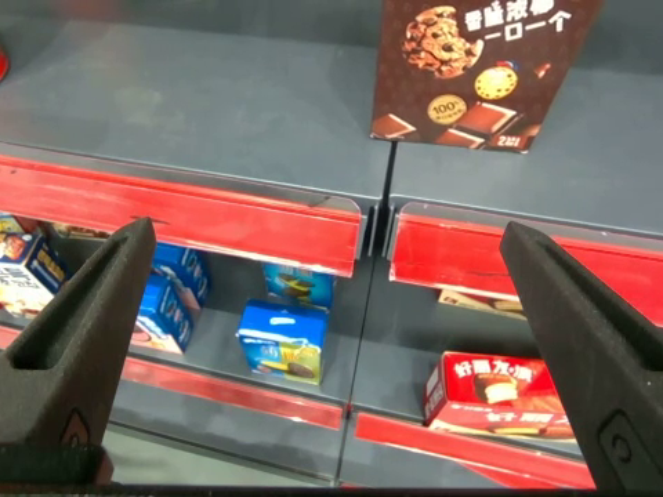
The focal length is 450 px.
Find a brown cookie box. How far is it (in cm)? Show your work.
Pixel: (482, 69)
Opposite edges: (377, 62), (565, 76)
Apparent size = √((565 - 377)² + (76 - 62)²) = 189 px
Actual size ≈ 9.0 cm
Depth = focal length · actual size / apparent size = 450 · 9.0 / 189 = 21.4 cm
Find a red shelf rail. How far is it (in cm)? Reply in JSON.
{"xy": [205, 207], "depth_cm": 26.8}
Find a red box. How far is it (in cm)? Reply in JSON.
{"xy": [482, 394], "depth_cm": 48.8}
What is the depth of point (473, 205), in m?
0.24
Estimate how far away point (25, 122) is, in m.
0.30
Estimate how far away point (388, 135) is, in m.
0.27
